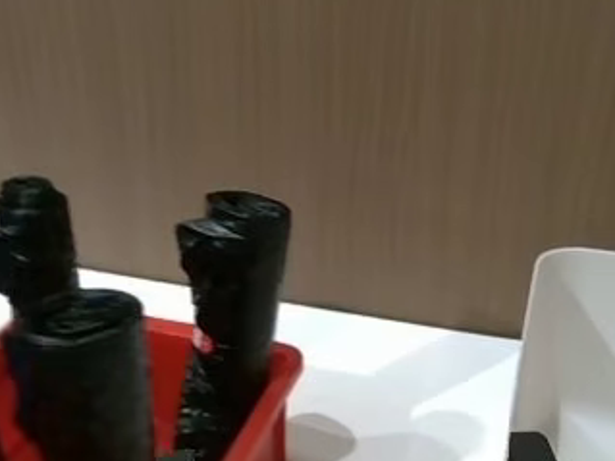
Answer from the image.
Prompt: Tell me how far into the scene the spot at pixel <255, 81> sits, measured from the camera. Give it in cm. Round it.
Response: 56

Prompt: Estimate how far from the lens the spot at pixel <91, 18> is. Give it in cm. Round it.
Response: 58

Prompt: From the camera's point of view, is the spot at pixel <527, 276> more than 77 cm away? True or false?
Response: False

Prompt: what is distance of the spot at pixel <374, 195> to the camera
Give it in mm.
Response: 565

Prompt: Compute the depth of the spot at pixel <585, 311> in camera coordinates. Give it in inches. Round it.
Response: 18

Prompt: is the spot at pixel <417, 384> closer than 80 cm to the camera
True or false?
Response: True

